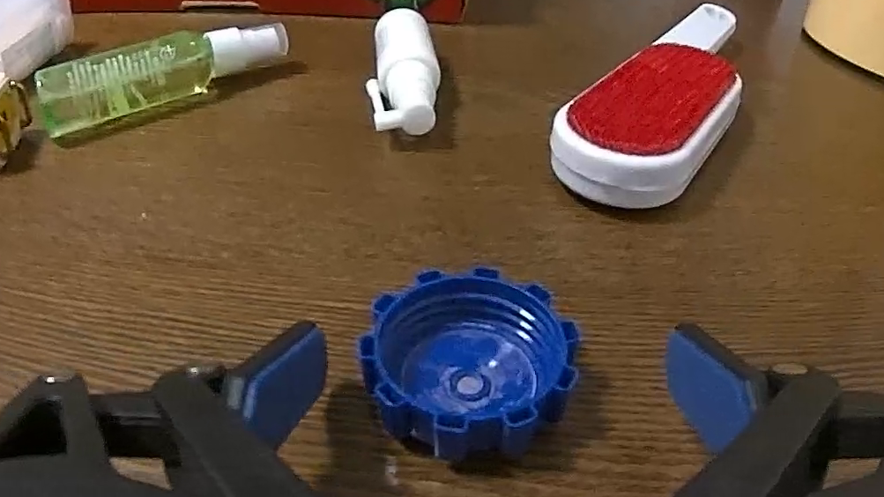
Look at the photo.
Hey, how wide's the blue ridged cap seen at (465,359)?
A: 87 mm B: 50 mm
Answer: B
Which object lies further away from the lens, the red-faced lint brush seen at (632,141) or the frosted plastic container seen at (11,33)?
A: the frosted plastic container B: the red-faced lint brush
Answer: A
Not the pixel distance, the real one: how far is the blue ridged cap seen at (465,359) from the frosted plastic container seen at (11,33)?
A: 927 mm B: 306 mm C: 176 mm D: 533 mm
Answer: B
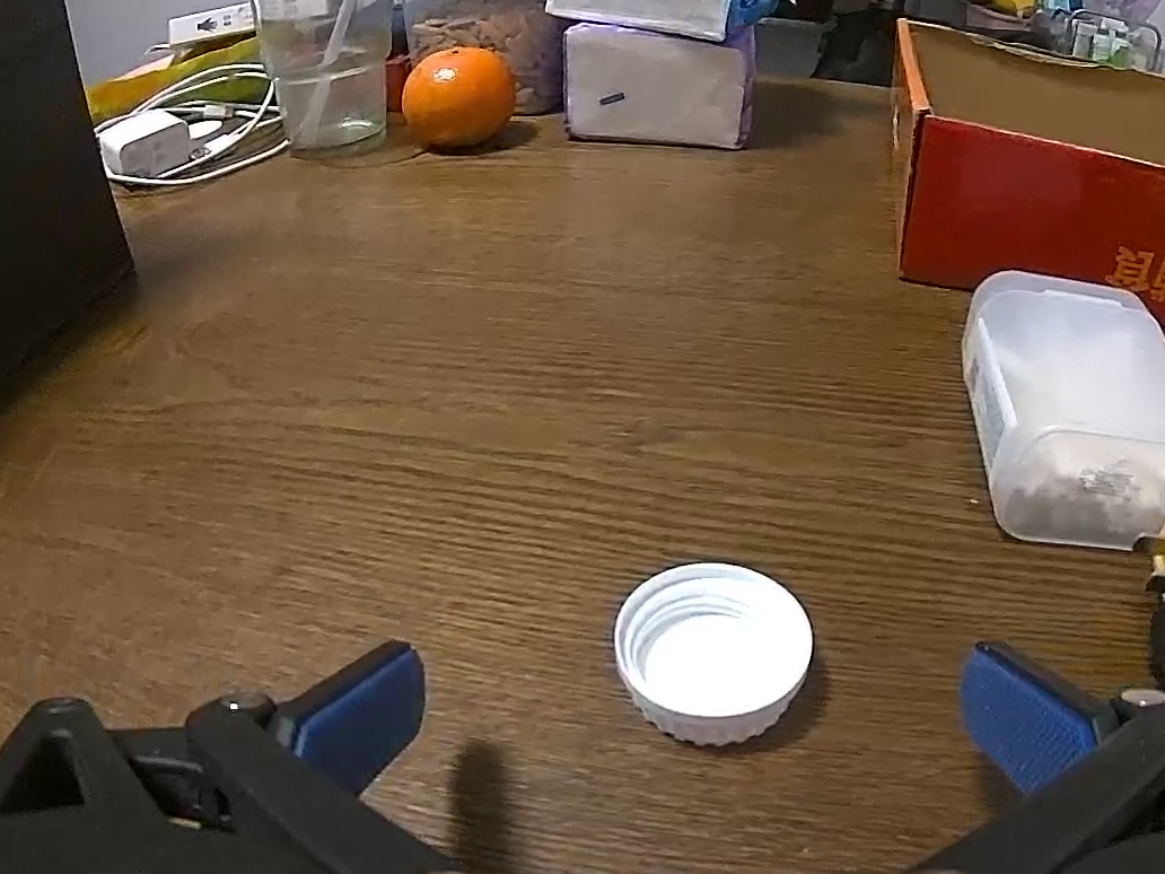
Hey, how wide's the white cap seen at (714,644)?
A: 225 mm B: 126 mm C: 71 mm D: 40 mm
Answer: D
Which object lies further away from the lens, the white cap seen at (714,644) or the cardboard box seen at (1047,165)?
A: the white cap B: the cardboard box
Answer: B
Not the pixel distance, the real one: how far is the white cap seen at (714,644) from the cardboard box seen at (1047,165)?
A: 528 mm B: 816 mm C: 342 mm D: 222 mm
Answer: D
